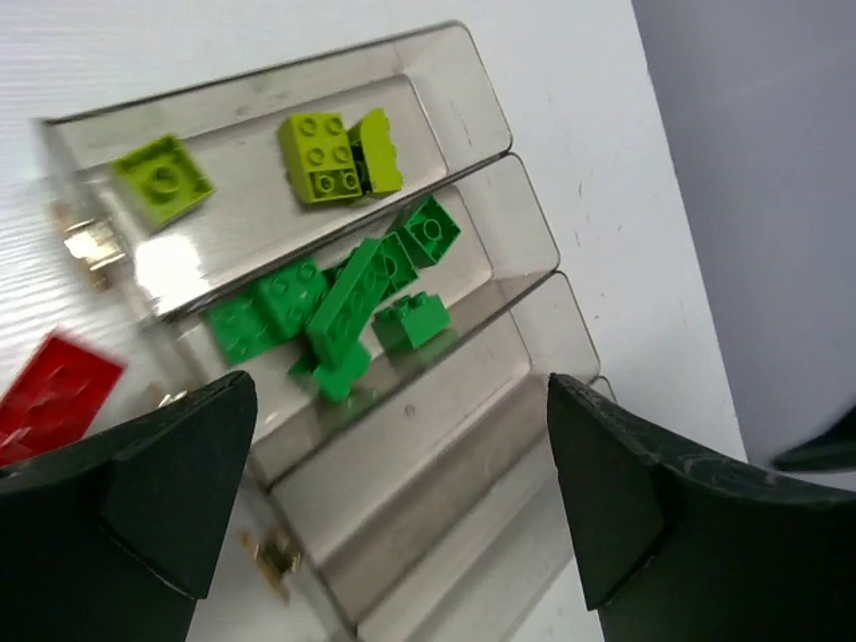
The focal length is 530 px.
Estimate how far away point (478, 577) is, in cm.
35.5
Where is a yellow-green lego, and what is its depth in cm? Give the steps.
Pixel: (369, 137)
Opposite edges: (365, 115), (386, 194)
Size in the image = sqrt((386 - 365)**2 + (194 - 115)**2) = 82 px
True size ~ 4.5 cm
Distance = focal length * true size / size in the image = 530 * 4.5 / 82 = 29.1 cm
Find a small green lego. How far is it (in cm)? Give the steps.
Pixel: (162, 174)
Opposite edges: (142, 147), (185, 213)
Size in the image = sqrt((185 - 142)**2 + (213 - 147)**2) = 79 px
True size ~ 3.3 cm
Distance = focal length * true size / size in the image = 530 * 3.3 / 79 = 22.1 cm
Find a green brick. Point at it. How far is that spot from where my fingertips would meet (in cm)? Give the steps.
Where the fingertips would meet: at (399, 385), depth ~ 14.9 cm
Green brick: at (411, 321), depth ~ 29.8 cm
Ahead = object depth - fingertip depth = 29.8 - 14.9 = 14.9 cm
Right of the fingertips ~ 0.2 cm
Down from the fingertips ~ -1.9 cm
Distance = sqrt(ahead**2 + right**2 + down**2) = sqrt(14.9**2 + 0.2**2 + (-1.9)**2) = 15.0 cm
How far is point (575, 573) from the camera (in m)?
0.41
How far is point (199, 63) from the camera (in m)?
0.27
